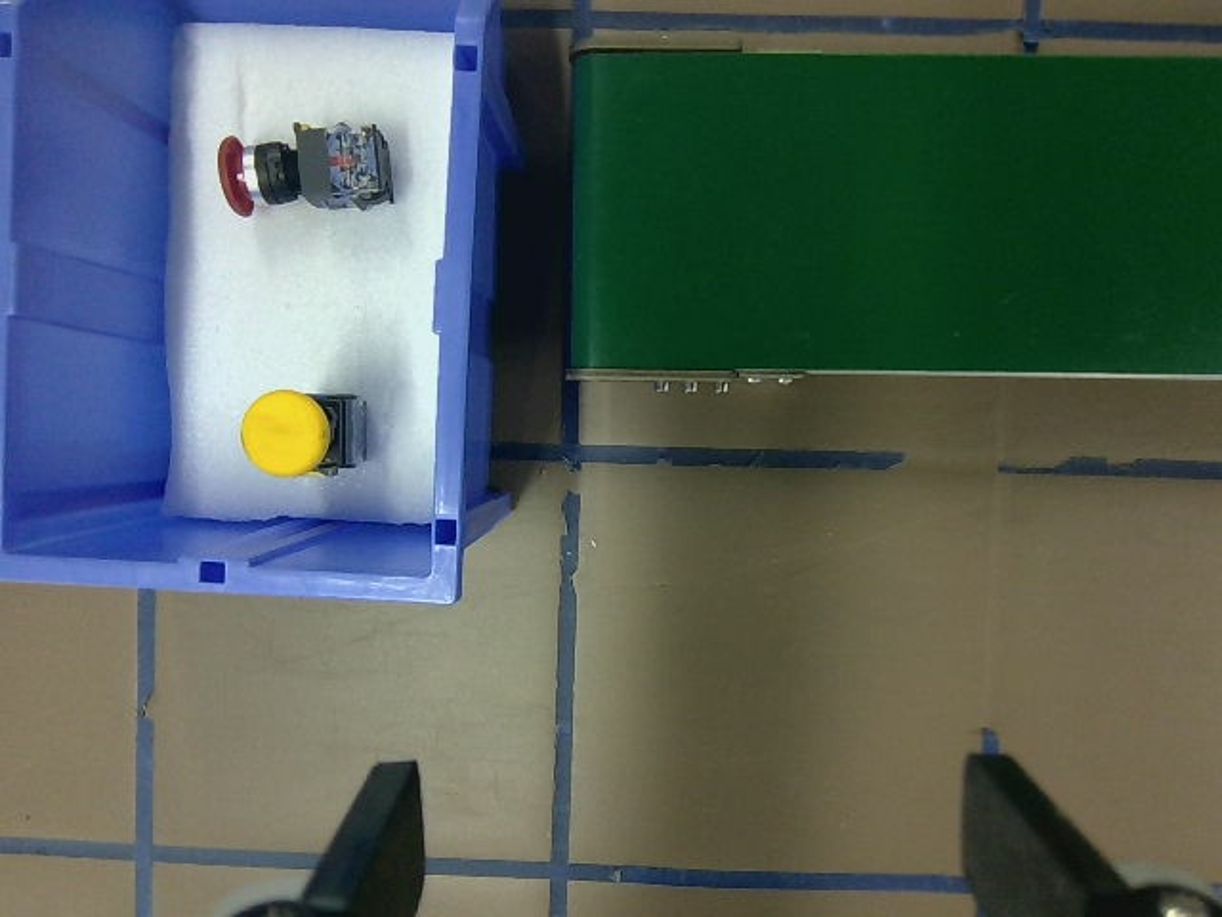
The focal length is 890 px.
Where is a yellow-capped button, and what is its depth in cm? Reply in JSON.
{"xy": [287, 428], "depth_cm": 38.4}
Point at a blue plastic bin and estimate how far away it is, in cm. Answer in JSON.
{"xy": [86, 65], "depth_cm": 39.8}
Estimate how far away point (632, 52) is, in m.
0.413
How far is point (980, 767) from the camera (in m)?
0.139
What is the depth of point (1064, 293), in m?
0.412
